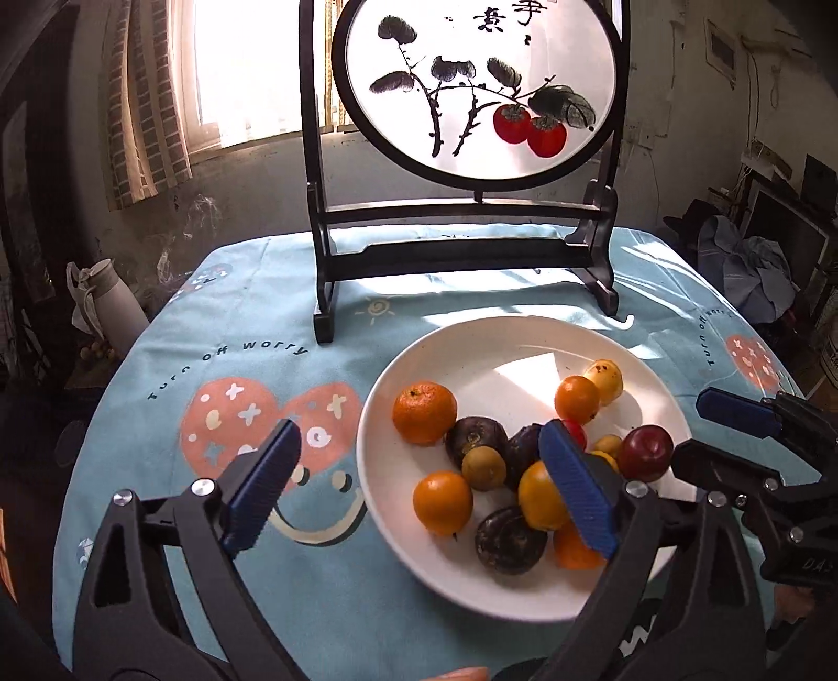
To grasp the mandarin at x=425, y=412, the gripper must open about 4.1 cm.
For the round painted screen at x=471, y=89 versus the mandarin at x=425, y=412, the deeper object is the round painted screen.
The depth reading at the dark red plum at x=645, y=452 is 14.8 cm.
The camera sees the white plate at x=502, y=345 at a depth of 28.9 cm.
